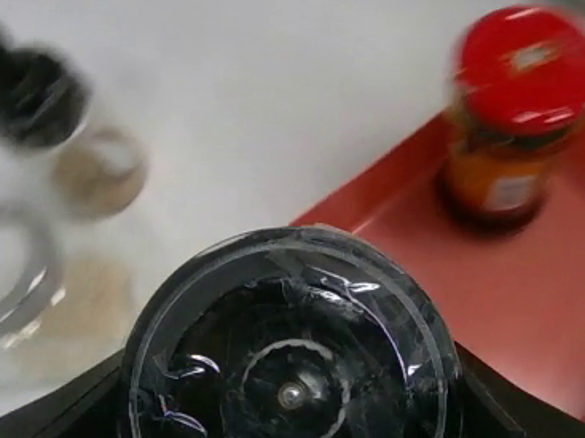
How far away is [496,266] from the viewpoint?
0.38 metres

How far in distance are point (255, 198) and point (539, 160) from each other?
0.622ft

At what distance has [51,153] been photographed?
36.3 centimetres

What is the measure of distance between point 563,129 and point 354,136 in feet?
0.58

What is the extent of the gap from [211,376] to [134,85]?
0.40 metres

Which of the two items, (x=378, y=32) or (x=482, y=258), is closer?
(x=482, y=258)

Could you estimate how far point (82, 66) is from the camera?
491 millimetres

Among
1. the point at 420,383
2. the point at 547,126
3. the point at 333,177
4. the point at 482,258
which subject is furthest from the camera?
the point at 333,177

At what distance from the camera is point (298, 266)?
0.377 feet

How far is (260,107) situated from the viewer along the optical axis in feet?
1.49

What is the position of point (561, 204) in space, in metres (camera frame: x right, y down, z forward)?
(0.169, -0.009, 0.389)

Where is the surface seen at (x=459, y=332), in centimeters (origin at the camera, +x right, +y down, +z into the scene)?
(9.9, 6.7, 36.4)

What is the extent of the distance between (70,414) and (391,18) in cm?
43.0

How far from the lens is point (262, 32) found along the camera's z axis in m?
0.48

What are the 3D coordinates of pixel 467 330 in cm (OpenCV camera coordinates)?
(10.3, 6.6, 36.4)

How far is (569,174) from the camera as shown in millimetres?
393

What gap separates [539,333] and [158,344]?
0.30 metres

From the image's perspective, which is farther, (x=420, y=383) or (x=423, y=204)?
(x=423, y=204)

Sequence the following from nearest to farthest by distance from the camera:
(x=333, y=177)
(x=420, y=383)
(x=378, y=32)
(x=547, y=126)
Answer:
1. (x=420, y=383)
2. (x=547, y=126)
3. (x=333, y=177)
4. (x=378, y=32)

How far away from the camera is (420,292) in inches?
4.43

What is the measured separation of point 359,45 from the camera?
0.47 meters

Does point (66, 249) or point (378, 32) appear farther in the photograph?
point (378, 32)

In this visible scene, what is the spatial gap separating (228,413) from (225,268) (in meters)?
0.03
